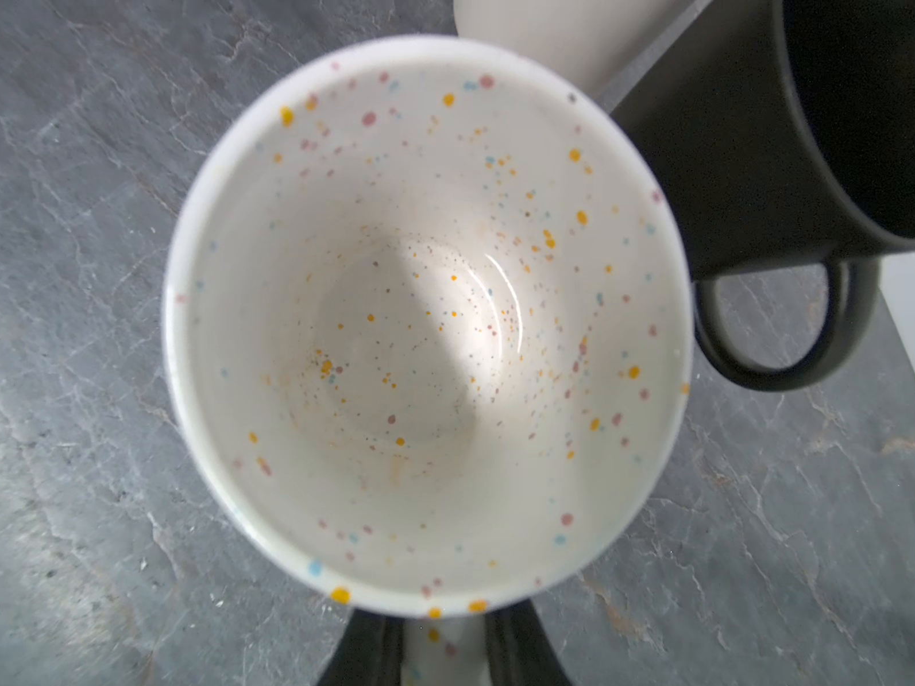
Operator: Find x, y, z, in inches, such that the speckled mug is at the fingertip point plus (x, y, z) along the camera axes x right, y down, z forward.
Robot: (-0.1, -2.4, 1.2)
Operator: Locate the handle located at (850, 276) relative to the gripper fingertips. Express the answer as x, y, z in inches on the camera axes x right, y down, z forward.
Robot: (4.5, -2.7, 0.5)
